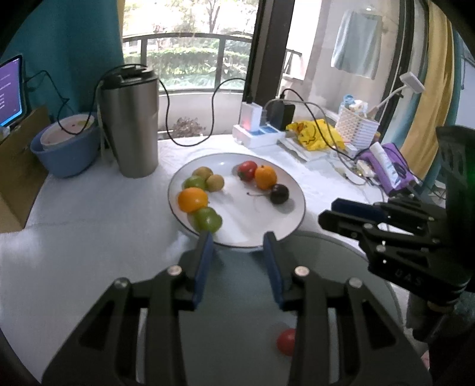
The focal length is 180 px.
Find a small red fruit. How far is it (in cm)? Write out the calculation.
Position in the image: (246, 170)
Edges: (243, 180), (249, 160)
Span in pixels = sqrt((249 - 243)^2 + (180 - 160)^2) = 21 px
Real span: about 3.2 cm
Depth = focal length * real span / span in pixels = 180 * 3.2 / 21 = 27.4 cm
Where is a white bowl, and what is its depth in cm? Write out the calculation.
Position in the image: (248, 216)
Edges: (168, 189), (304, 212)
Span in pixels = sqrt((304 - 168)^2 + (212 - 189)^2) = 138 px
Real span: about 17.1 cm
Depth = focal length * real span / span in pixels = 180 * 17.1 / 138 = 22.3 cm
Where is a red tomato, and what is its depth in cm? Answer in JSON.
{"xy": [286, 341], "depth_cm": 10.9}
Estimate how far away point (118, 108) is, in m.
0.179
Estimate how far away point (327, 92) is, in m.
1.696
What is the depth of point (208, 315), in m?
0.139
